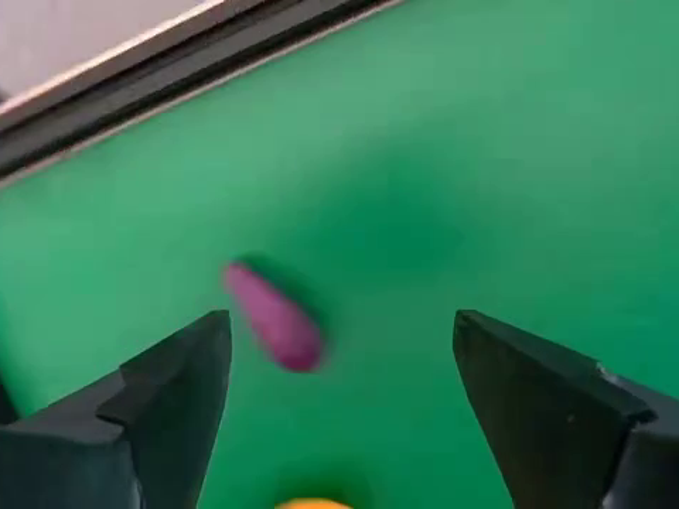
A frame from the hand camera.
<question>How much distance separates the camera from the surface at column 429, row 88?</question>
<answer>18.9 centimeters</answer>
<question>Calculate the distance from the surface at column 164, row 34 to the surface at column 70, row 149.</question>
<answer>7.1 centimeters</answer>
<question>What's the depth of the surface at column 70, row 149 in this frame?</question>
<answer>19.9 centimeters</answer>
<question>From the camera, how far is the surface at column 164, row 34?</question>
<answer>17.5 centimeters</answer>
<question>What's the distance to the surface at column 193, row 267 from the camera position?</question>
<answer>20.7 centimeters</answer>
